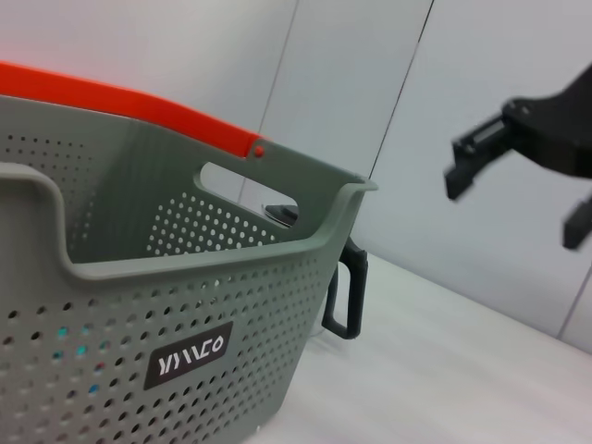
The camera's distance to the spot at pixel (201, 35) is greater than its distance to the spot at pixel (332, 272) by 153 mm.
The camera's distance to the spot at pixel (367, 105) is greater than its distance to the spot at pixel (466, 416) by 356 mm.
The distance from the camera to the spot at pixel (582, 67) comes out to 833 mm.
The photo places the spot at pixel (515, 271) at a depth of 897 mm.
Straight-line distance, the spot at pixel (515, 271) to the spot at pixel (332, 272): 596 mm.
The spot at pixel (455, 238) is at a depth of 942 mm.
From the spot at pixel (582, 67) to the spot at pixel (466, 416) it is 572 mm.
